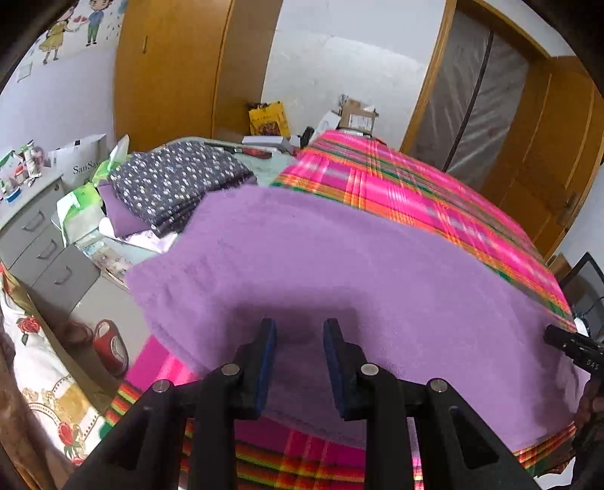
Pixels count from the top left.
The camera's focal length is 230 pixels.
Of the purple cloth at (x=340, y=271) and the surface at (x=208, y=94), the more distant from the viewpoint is the surface at (x=208, y=94).
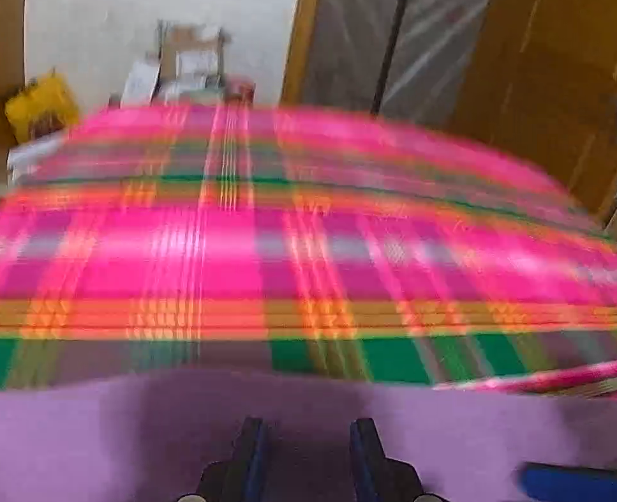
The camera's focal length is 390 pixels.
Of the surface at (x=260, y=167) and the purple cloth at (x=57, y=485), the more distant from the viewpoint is the surface at (x=260, y=167).
